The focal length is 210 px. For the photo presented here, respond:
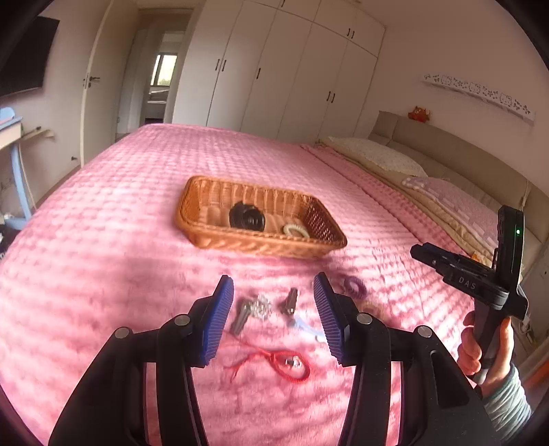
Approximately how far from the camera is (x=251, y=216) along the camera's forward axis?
0.363 m

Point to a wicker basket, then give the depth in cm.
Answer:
(205, 236), 29.1 cm

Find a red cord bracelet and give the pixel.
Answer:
(284,363)

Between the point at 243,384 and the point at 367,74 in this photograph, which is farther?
the point at 367,74

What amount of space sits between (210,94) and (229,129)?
42.1 cm

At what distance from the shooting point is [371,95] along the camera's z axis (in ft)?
6.574

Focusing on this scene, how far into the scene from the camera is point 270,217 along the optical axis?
1.507 ft

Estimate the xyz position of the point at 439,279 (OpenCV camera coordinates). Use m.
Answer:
(0.473, 0.149, 0.456)

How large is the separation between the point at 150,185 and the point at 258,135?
1.865m

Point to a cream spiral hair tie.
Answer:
(296,229)

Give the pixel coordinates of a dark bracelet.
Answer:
(247, 216)

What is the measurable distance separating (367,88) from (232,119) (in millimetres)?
1693

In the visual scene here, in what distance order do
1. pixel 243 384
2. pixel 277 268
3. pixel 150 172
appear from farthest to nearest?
pixel 150 172
pixel 277 268
pixel 243 384

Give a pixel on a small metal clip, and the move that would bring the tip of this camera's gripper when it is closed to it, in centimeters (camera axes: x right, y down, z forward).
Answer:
(290,301), offset (2.3, 6.9, 15.2)

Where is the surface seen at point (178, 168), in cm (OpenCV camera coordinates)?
(-28.1, -17.0, 55.6)

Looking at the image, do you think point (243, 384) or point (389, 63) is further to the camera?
point (389, 63)

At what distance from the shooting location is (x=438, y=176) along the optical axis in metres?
1.148

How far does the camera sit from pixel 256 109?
6.282ft

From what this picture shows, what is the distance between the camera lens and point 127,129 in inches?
111.06

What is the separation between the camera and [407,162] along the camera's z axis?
113.4 cm

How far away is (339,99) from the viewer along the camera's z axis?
80.46 inches

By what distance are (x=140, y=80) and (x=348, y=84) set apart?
3309 millimetres
